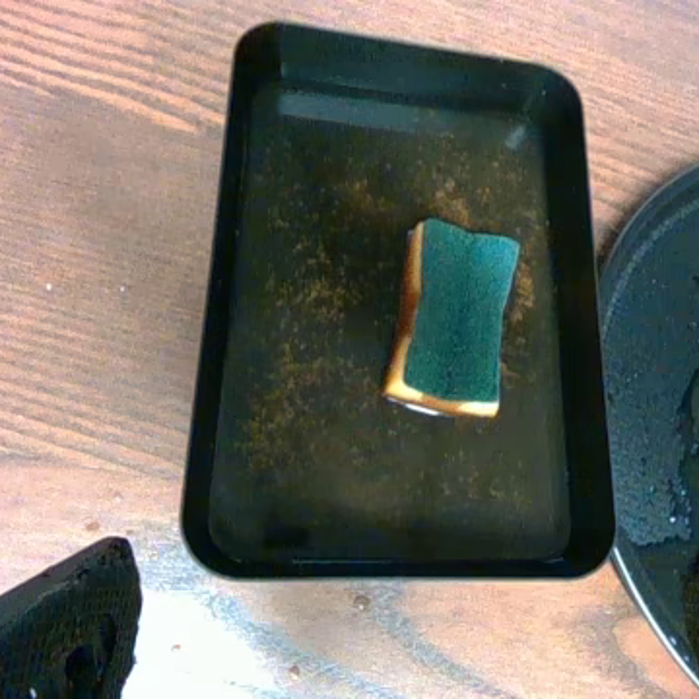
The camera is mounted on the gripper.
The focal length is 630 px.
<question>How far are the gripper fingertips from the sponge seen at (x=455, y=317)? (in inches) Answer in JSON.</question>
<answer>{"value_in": 8.4}</answer>
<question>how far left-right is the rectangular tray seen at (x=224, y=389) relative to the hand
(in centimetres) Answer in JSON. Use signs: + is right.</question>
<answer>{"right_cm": -8.8}</answer>
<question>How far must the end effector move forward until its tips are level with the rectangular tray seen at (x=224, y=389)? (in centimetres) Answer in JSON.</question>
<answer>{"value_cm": 18.6}</answer>
